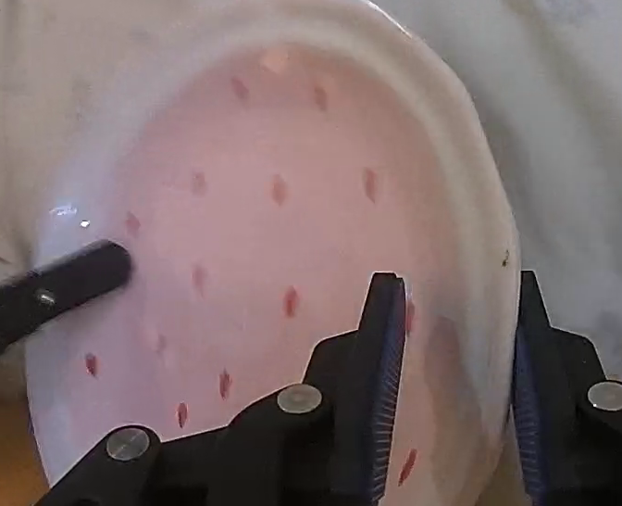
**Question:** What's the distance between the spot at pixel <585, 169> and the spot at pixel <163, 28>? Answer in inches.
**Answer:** Around 7.2 inches

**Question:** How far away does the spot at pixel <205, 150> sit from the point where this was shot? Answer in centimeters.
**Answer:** Around 18.7 centimeters

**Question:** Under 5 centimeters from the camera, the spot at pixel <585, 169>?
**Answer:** Nope

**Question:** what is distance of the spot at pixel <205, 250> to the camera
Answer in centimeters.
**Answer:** Around 19.4 centimeters

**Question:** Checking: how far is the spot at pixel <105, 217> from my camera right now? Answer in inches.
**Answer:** Around 8.4 inches

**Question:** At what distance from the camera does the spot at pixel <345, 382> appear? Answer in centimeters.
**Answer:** Around 9.2 centimeters

